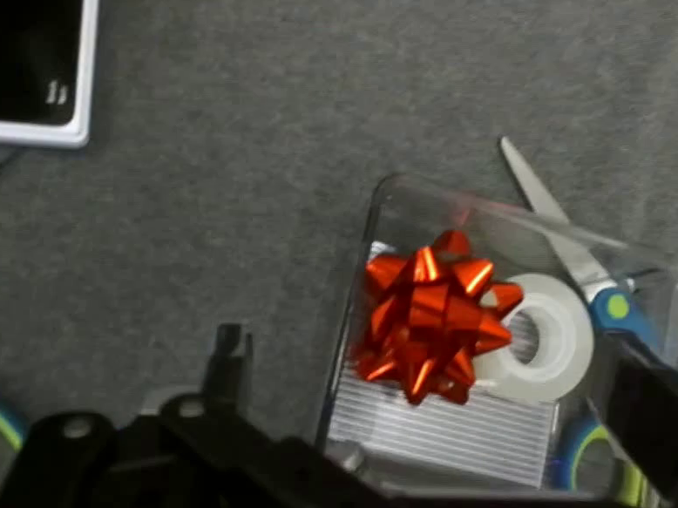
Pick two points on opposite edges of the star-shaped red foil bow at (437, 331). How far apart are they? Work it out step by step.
Real size ≈ 6.8 cm
Edges: (428, 395), (452, 229)
Size in pixels = √((452 - 428)² + (395 - 229)²) = 168 px
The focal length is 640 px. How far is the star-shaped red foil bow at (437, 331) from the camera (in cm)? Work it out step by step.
Depth = focal length × real size / size in pixels = 640 × 6.8 / 168 = 25.9 cm
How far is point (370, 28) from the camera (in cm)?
29.2
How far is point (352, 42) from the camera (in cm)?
28.9
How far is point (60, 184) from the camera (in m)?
0.255
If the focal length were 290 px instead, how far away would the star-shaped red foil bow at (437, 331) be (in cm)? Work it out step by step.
Depth = focal length × real size / size in pixels = 290 × 6.8 / 168 = 11.7 cm
